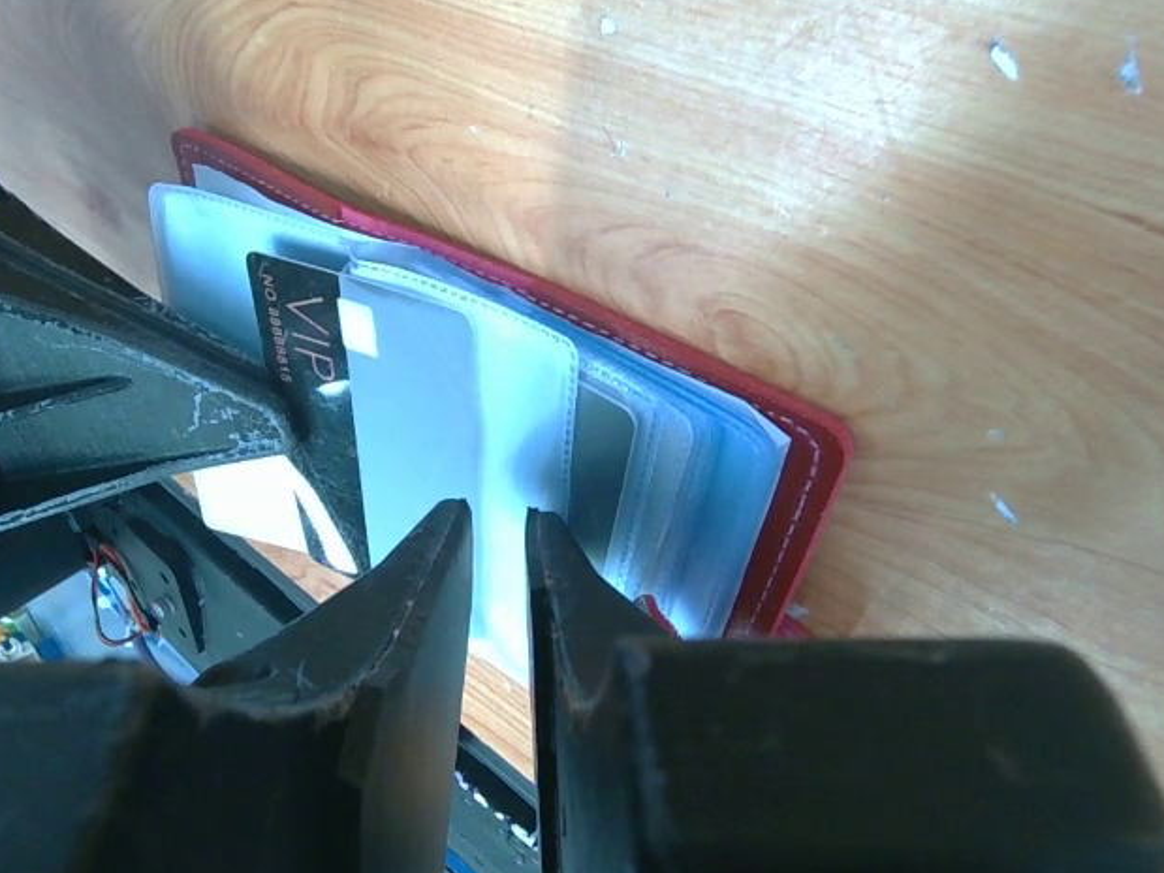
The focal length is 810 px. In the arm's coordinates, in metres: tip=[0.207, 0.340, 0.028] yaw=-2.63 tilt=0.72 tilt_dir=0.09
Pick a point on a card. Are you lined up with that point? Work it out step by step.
Card: at (305, 332)
Spot straight below the gripper: (515, 505)
Gap right in the image ≈ -0.049 m
Gap up in the image ≈ 0.023 m
Image right, in the arm's axes = (cos(yaw), sin(yaw)) = (cos(-2.63), sin(-2.63)) = (-0.872, -0.490)
Image up, in the arm's axes = (-sin(yaw), cos(yaw)) = (0.490, -0.872)
Move = gap right · image right + gap up · image up = -0.049 · (-0.872, -0.490) + 0.023 · (0.490, -0.872) = (0.054, 0.004) m
New position = tip + move = (0.207, 0.340) + (0.054, 0.004) = (0.261, 0.344) m
Distance to move = √(0.054² + 0.004²) = 0.054 m
Lined up (within 0.02 m)? 0.054 ≥ 0.02, so no
